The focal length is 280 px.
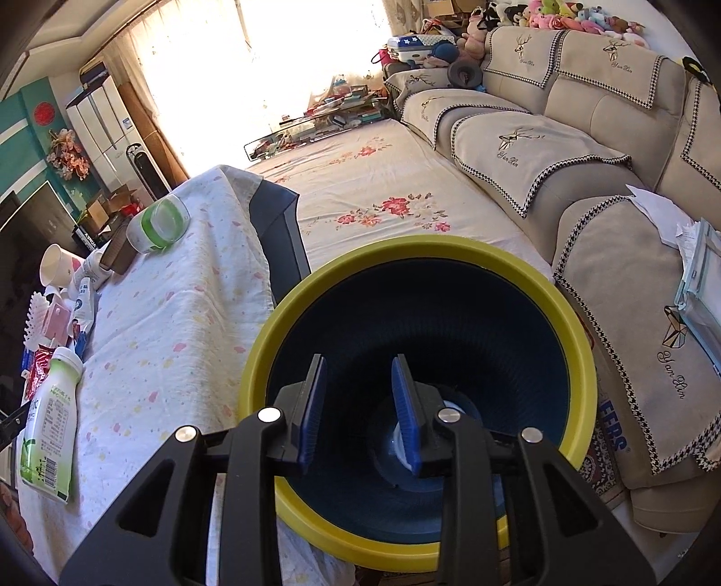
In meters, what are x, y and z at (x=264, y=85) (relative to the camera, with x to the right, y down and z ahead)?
(-0.866, -1.925, 1.905)

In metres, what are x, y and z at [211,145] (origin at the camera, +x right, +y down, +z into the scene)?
(-1.444, -1.467, 2.160)

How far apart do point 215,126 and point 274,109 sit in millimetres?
602

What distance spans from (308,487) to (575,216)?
750mm

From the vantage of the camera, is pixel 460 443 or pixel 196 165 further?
pixel 196 165

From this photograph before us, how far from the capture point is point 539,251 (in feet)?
2.380

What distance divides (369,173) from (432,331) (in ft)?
4.243

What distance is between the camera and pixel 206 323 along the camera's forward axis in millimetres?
178

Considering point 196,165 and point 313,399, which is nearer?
point 313,399

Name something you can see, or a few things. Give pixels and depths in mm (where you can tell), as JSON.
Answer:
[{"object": "white bowl", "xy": [401, 449]}, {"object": "sofa", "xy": [586, 135]}, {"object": "yellow-rimmed dark bin", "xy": [360, 275], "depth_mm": 229}]

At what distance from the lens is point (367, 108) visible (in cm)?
195.7

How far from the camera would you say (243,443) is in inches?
2.43

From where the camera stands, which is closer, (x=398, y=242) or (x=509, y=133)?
(x=398, y=242)

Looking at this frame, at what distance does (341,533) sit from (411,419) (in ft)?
0.332

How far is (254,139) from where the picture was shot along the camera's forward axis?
2.245 metres

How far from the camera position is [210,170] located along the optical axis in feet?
1.032

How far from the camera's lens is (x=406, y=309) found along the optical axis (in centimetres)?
23.8

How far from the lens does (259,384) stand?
0.586ft
